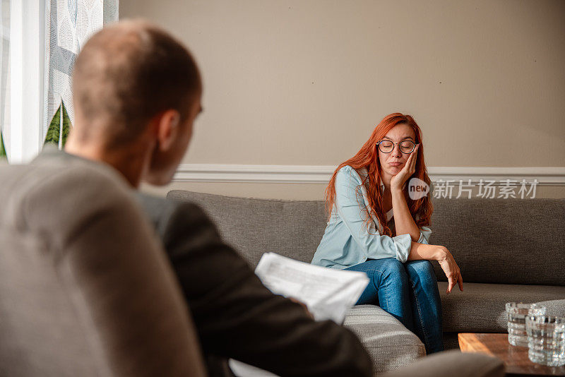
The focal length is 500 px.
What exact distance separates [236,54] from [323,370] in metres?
2.61

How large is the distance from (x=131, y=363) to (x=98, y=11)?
92.0 inches

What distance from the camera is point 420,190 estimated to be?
230 cm

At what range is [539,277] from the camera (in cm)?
243

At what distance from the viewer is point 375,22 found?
290cm

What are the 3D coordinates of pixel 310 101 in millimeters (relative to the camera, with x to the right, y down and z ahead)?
(166, -518, 2941)

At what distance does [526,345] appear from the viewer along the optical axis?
4.40ft

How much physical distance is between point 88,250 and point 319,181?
257 cm

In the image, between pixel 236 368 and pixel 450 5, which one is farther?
pixel 450 5

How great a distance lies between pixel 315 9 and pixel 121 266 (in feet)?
9.06

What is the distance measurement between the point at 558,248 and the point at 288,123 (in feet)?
5.18

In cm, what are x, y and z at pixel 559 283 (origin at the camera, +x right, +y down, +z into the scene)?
(136, 47, 243)

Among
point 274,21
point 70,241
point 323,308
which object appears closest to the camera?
point 70,241

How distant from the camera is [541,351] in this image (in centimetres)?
119

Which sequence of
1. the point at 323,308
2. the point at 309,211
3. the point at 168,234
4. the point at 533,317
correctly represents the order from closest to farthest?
the point at 168,234 < the point at 323,308 < the point at 533,317 < the point at 309,211

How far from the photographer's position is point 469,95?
112 inches

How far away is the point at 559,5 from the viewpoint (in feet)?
9.26

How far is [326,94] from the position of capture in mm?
2932

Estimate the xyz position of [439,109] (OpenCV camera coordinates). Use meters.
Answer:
(0.91, -0.46, 2.87)

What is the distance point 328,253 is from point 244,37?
151 cm

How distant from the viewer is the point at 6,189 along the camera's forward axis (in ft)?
1.44

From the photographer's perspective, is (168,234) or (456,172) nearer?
(168,234)
